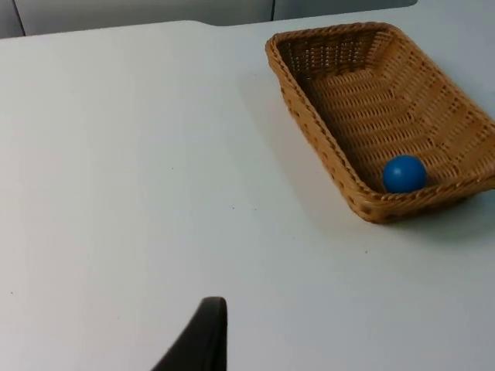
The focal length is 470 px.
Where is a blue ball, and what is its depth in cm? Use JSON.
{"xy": [404, 173], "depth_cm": 49.5}
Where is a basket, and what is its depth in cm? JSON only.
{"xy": [366, 97], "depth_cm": 63.5}
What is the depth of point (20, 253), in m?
0.450
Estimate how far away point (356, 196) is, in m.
0.460
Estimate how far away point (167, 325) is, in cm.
40.9
